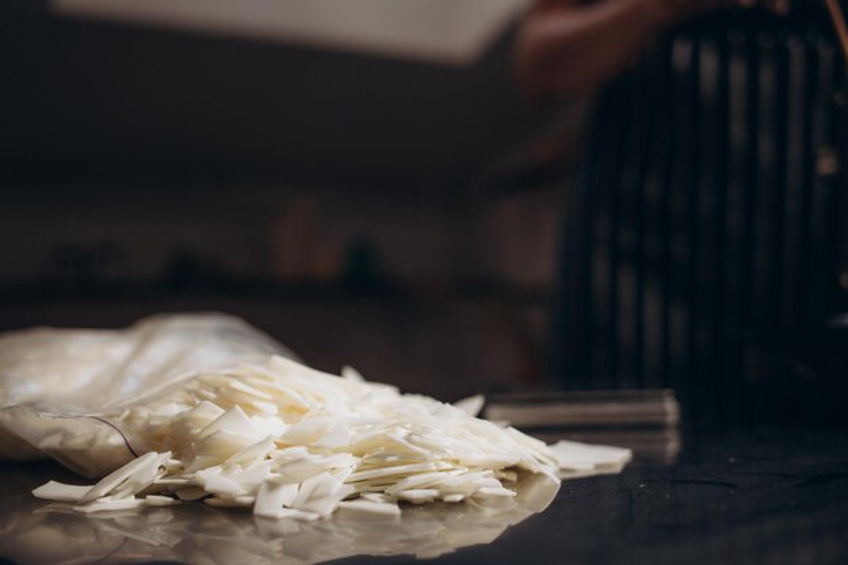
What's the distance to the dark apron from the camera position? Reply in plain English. The distance between the lens and the dark apron is 1.30 m.
